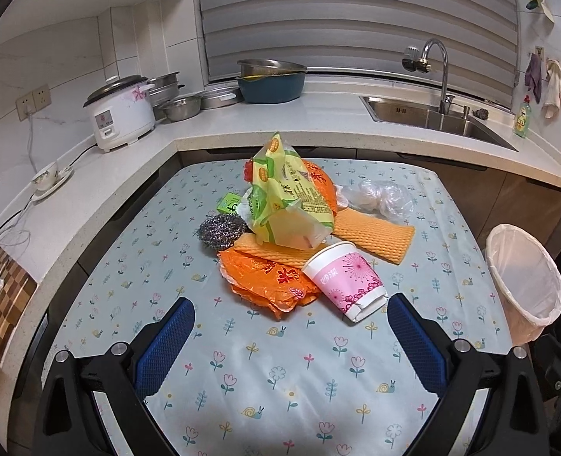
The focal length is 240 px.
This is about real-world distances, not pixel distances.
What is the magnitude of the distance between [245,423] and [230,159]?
0.600m

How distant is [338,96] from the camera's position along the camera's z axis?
869 millimetres

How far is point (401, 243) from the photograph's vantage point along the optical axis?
0.301 meters

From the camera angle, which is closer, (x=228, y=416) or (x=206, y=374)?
(x=228, y=416)

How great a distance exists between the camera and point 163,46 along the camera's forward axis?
0.858 metres

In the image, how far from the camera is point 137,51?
784mm

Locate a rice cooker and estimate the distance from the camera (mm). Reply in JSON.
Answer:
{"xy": [119, 111], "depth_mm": 567}

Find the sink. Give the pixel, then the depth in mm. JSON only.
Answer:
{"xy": [432, 117], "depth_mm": 817}

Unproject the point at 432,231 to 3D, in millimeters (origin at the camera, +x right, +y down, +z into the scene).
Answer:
(255, 5, 343)

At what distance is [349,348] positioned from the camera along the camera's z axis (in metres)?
0.226

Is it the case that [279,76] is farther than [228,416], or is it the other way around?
[279,76]

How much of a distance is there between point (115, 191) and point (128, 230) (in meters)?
0.090

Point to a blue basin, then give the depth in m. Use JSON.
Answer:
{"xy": [271, 84], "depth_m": 0.741}

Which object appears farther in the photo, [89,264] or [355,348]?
[89,264]

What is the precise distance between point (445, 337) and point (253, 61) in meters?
1.047

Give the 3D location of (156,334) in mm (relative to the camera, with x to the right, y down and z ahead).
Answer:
(-49, 41, 78)

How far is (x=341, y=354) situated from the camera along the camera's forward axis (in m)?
0.223

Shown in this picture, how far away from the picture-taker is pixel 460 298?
24.2 cm

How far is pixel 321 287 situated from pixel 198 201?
12.94 inches

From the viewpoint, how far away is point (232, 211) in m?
0.396

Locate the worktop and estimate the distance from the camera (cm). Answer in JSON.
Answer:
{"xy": [327, 126], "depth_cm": 55.7}
